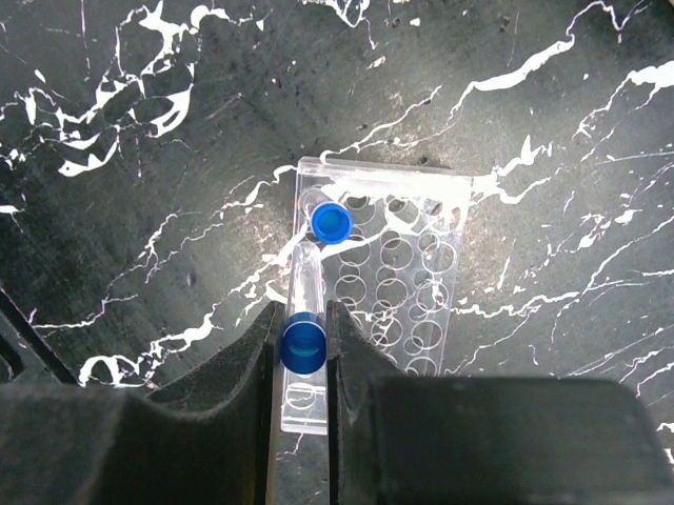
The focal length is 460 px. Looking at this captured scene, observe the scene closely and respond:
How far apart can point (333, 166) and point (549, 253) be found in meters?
0.121

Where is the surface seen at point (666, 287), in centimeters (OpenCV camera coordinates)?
(17.5, 1.9, 24.3)

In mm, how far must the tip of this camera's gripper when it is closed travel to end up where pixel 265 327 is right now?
34

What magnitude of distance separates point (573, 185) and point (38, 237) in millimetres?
276

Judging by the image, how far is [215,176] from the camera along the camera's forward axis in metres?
0.227

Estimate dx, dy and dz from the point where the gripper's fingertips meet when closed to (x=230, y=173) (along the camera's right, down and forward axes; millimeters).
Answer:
(-43, -59, 78)

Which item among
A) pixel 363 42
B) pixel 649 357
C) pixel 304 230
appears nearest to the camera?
pixel 363 42

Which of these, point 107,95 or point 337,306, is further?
point 107,95

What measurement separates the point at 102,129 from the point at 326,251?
4.96 inches

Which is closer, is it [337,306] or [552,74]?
[337,306]

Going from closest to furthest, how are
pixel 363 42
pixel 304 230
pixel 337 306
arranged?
pixel 337 306
pixel 363 42
pixel 304 230

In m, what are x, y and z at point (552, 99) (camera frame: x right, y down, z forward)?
(0.102, -0.073, 0.218)

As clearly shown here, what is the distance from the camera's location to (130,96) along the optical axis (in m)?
0.217

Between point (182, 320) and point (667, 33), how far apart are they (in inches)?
10.86

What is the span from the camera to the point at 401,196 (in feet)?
0.749

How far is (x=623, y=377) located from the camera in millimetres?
257

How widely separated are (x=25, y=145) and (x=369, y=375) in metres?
0.226

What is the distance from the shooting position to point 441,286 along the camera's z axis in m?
0.242

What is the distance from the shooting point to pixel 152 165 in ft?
0.741

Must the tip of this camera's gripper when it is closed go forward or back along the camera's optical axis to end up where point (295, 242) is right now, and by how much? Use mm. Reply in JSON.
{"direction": "forward", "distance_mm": 86}

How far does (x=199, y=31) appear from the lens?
21.0 centimetres

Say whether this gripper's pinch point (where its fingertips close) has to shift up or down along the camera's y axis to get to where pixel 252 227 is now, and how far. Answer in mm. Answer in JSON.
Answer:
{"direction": "up", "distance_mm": 32}

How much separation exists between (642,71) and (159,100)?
0.229 m

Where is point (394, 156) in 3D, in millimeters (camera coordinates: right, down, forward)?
(28, -47, 225)

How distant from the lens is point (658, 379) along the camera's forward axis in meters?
0.258

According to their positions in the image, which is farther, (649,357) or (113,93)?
(649,357)

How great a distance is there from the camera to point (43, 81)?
21.5 cm
